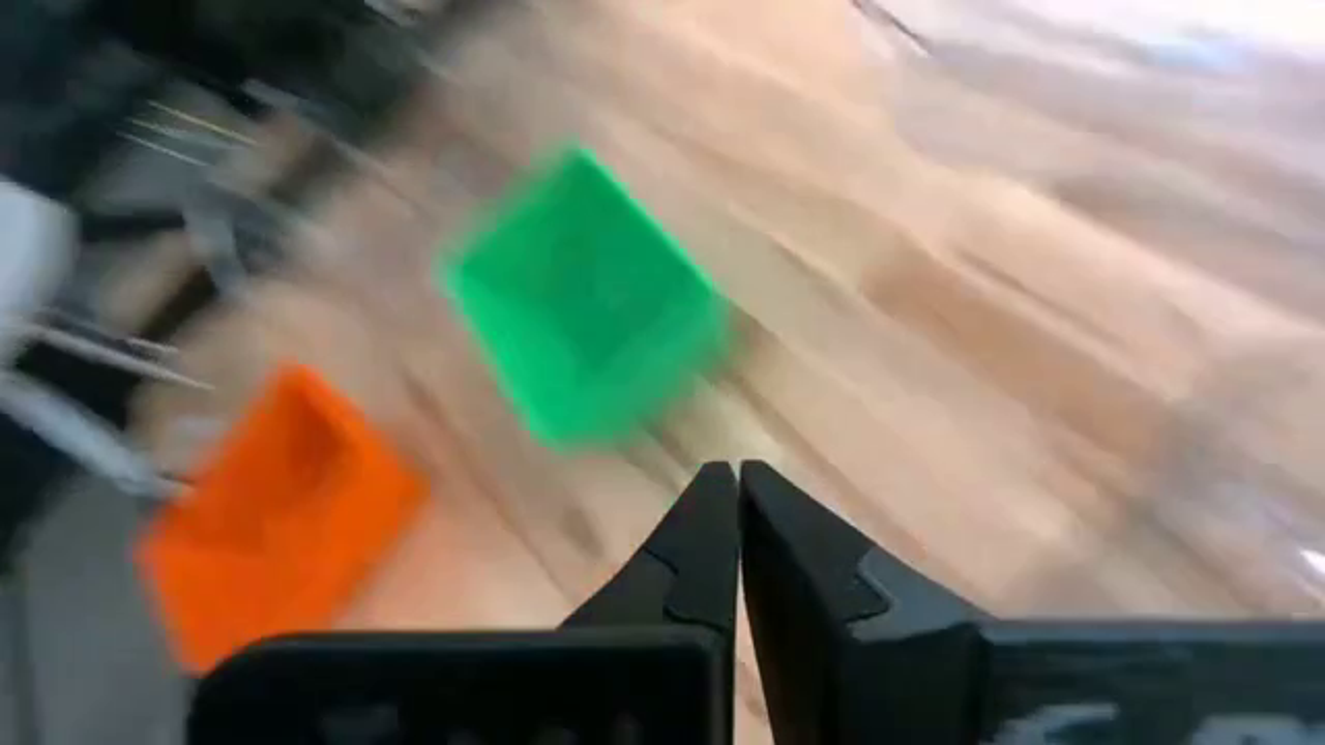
How wide must the gripper open to fit around the red-orange basket seen at (259, 551)?
Options: 0.581 meters | 0.305 meters | 0.160 meters | 0.084 meters
-> 0.160 meters
Say how far the green basket seen at (591, 307) is from the red-orange basket seen at (259, 551).
Options: 0.544 meters | 0.282 meters | 1.052 meters | 2.034 meters
-> 0.282 meters
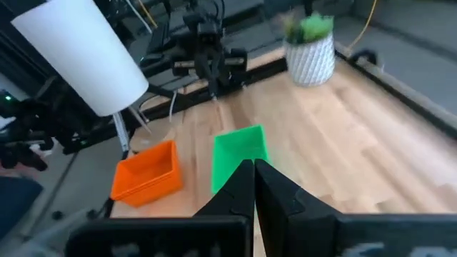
Say how far the red-orange basket seen at (148, 172) is from the green basket seen at (240, 145).
Options: 0.099 meters | 0.253 meters | 0.159 meters
-> 0.253 meters
